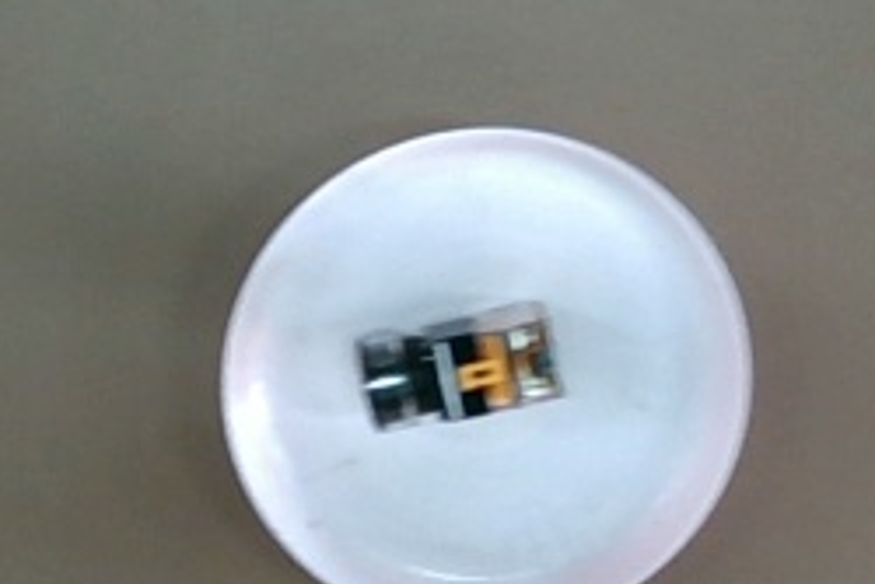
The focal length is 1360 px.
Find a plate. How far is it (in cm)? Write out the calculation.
Position in the image: (516, 519)
Edge pixels: (222, 381), (750, 381)
Size in pixels = 750 - 222 = 528 px
Actual size ≈ 18.8 cm
Distance from the camera = focal length * actual size / size in pixels = 1360 * 18.8 / 528 = 48.4 cm
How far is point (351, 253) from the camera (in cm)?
47.2
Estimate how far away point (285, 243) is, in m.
0.47
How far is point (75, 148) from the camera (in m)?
0.46
